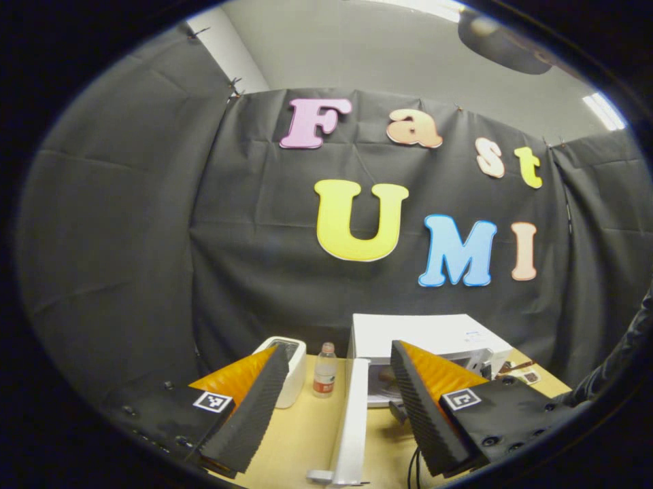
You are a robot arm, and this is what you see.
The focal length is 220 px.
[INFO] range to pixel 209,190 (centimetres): 77
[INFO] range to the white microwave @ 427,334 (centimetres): 50
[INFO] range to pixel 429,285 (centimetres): 77
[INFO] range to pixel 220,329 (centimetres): 77
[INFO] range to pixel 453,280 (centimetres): 77
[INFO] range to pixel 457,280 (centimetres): 76
